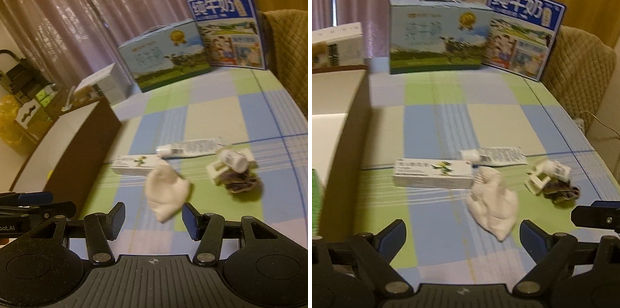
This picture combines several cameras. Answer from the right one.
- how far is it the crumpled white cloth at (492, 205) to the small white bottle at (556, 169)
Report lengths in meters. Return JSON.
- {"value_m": 0.135}
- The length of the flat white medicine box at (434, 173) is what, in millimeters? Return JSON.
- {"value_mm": 123}
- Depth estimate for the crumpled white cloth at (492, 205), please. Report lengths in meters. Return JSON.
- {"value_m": 0.294}
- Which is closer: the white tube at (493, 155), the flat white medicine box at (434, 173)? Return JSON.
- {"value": "flat white medicine box"}
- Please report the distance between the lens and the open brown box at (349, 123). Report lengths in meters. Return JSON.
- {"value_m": 0.269}
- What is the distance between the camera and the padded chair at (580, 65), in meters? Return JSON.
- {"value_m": 0.733}
